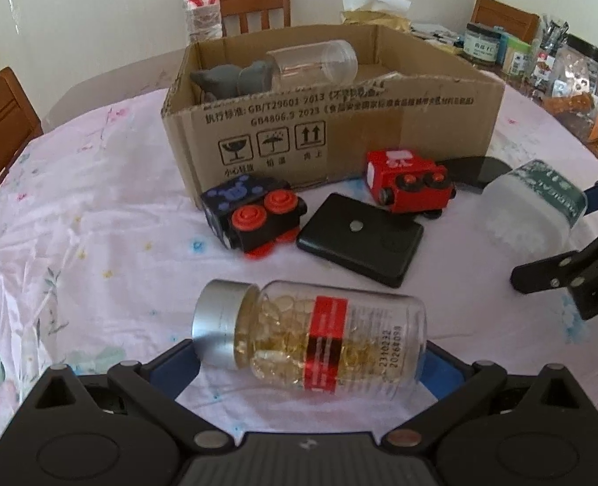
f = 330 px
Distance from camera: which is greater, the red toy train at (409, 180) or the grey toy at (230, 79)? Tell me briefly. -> That's the grey toy.
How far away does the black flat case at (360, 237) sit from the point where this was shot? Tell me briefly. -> 19.1 cm or so.
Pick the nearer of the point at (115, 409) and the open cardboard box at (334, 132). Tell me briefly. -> That's the point at (115, 409).
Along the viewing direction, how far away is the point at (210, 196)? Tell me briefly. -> 19.3 cm.
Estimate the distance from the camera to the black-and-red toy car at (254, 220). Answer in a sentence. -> The camera is 17.5 cm from the black-and-red toy car at (254, 220).
